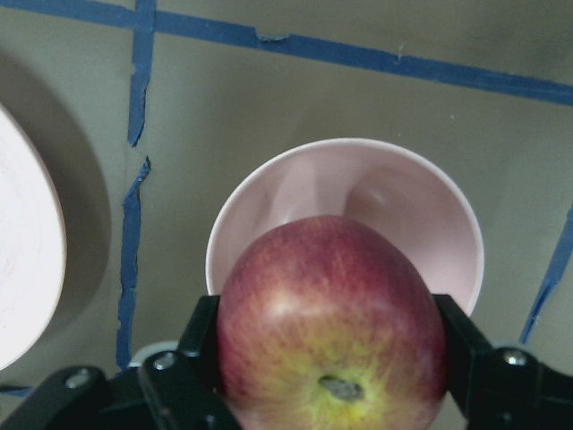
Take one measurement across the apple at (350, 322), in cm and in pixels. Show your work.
Physical size ~ 6.7 cm
Edge pixels: (218, 322), (441, 322)
Size in pixels = 441 - 218 = 223 px
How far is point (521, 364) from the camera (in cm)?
10.1
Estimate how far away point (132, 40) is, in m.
0.21
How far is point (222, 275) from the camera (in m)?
0.19
